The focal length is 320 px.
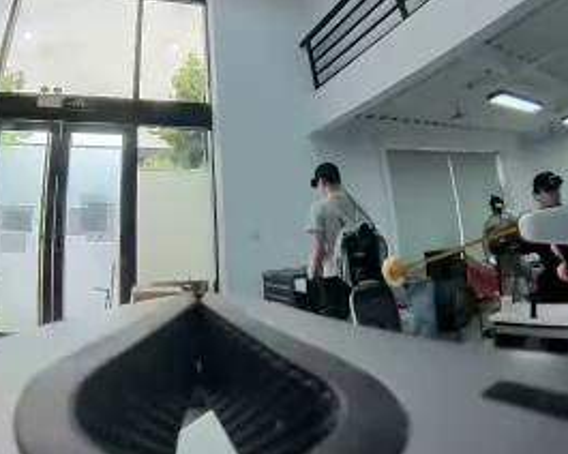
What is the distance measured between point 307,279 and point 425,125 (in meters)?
3.635

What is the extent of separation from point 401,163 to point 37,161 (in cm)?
461.2

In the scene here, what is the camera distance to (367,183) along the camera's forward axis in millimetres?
4263

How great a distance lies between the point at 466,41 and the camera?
2109 mm

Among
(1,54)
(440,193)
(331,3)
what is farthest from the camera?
(440,193)

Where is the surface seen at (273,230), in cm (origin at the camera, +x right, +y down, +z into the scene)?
(-11.2, 3.8, 360.6)

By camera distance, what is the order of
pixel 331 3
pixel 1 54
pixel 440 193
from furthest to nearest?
pixel 440 193 → pixel 331 3 → pixel 1 54

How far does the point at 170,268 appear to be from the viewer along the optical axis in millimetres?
3311

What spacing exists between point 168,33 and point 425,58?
9.747 feet

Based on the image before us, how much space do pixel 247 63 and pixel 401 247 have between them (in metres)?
3.096

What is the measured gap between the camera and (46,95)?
262.3 centimetres

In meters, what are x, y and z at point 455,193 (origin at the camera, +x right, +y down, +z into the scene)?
(2.697, -0.410, 5.098)

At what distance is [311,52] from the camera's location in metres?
3.812

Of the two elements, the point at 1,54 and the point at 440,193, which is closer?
the point at 1,54

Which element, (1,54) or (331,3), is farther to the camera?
(331,3)

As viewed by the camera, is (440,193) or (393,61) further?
(440,193)

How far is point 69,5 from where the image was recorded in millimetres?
2733

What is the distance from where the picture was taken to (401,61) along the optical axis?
2.583 metres

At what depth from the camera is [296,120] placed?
3810mm

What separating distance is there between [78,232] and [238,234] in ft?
5.473

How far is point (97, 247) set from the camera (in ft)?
9.744

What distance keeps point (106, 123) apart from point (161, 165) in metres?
0.786

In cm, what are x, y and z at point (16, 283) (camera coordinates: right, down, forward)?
(-256.1, 74.0, 258.5)
